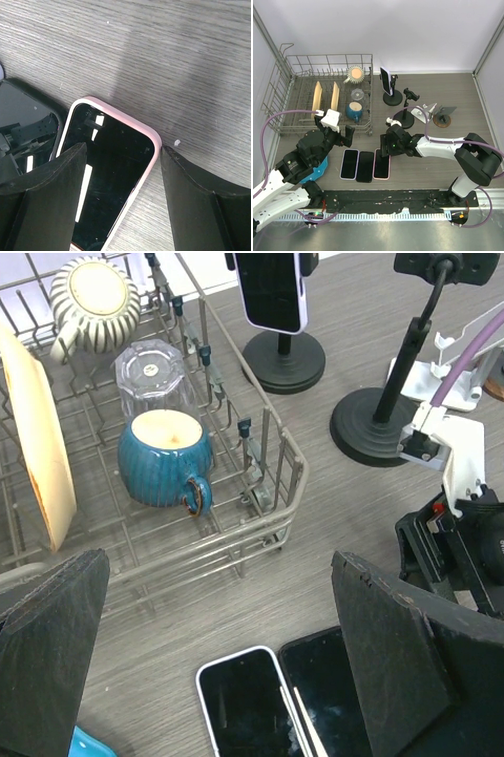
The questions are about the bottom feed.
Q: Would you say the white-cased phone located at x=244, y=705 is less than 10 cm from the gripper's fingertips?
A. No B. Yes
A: A
